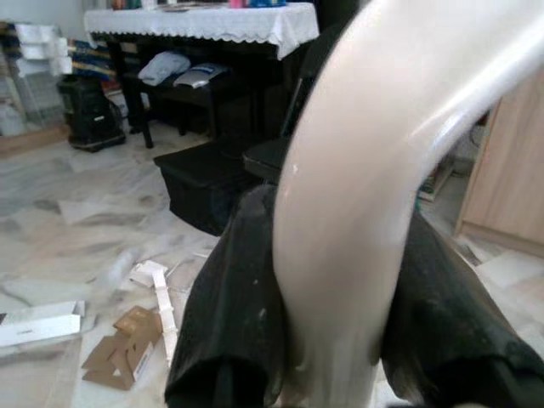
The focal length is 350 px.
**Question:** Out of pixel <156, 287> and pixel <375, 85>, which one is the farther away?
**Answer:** pixel <156, 287>

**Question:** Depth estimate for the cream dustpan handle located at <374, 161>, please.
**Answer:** about 2.6 inches

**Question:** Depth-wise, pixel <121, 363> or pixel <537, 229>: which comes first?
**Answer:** pixel <121, 363>

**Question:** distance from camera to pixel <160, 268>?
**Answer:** about 45.4 inches

